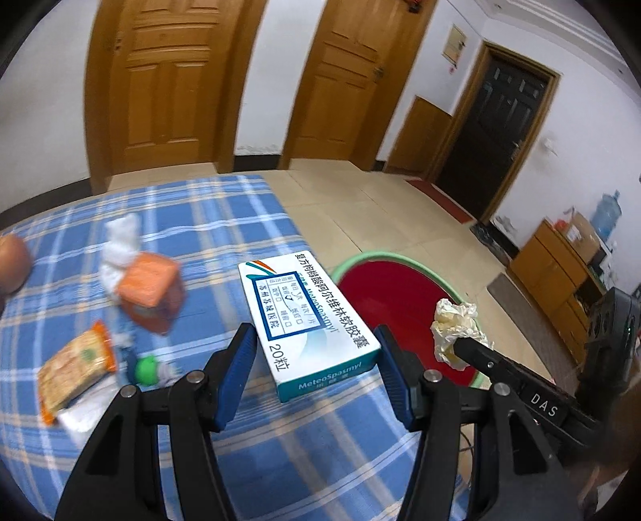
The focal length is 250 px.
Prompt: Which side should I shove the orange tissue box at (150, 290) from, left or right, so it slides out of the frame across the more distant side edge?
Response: left

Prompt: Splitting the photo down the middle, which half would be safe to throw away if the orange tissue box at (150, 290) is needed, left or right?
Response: right

